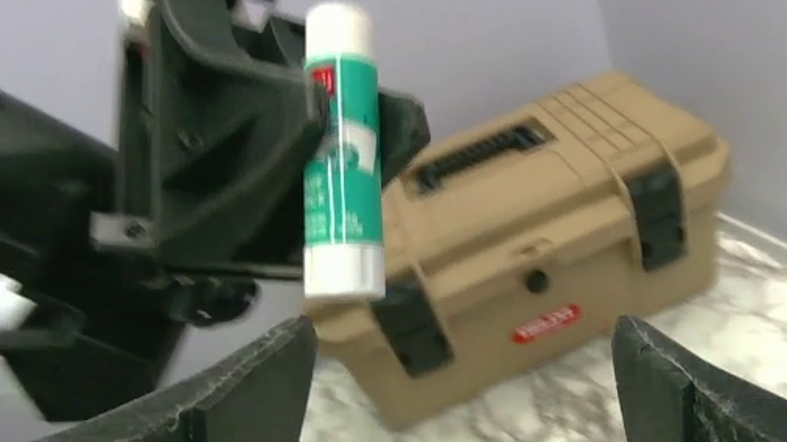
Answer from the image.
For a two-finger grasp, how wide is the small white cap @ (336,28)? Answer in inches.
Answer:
0.7 inches.
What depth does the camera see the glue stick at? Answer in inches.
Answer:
5.8 inches.
